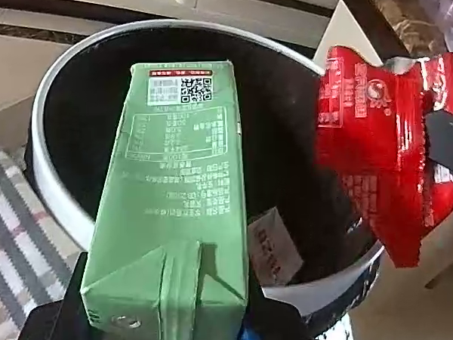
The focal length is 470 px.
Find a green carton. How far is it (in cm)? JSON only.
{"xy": [167, 271], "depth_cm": 8.9}
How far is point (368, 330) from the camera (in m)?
0.613
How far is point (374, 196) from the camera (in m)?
0.164
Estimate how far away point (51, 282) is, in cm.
18.2
